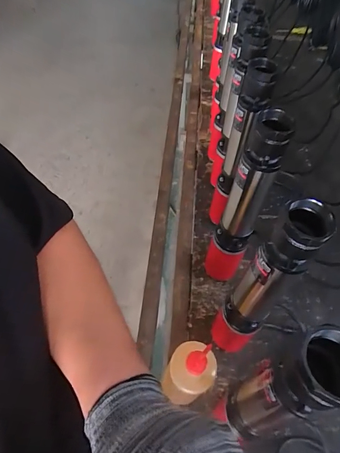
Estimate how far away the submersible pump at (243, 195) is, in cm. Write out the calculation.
Endpoints: (280, 109), (215, 280)
Real span: about 33.7 cm
Span in pixels = sqrt((280 - 215)^2 + (280 - 109)^2) = 183 px
Focal length: about 320 px
Depth = focal length * real span / span in pixels = 320 * 33.7 / 183 = 58.9 cm
